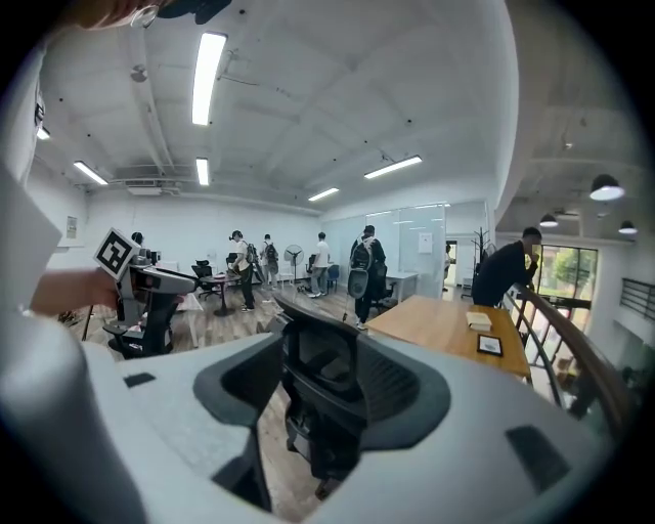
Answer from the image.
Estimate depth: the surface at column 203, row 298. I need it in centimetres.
323
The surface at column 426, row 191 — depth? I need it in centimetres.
308
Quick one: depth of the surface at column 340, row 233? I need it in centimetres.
534
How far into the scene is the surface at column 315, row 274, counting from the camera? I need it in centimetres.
415
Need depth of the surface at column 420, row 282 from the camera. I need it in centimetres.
329
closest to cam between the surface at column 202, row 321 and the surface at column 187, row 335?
surface at column 187, row 335
